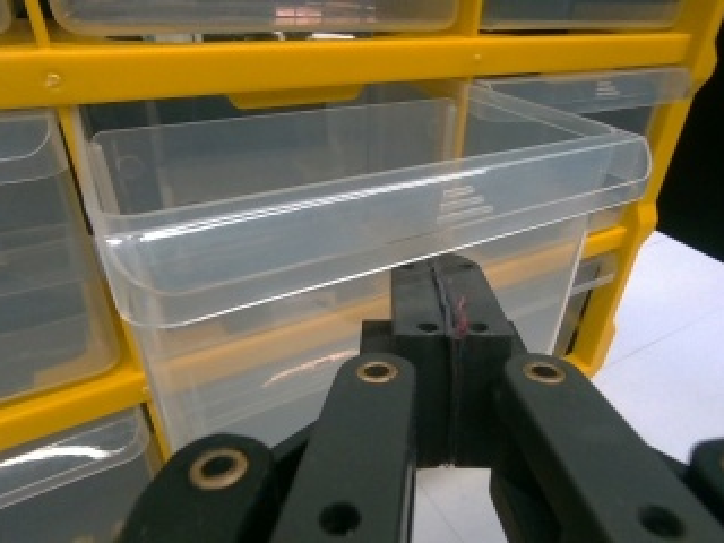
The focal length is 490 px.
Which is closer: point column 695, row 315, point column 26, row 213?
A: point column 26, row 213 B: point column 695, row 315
A: point column 26, row 213
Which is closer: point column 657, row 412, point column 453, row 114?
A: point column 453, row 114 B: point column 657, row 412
A: point column 453, row 114
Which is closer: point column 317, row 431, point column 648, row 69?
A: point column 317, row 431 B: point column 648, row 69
A: point column 317, row 431
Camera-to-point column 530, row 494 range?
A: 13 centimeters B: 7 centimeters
B: 7 centimeters
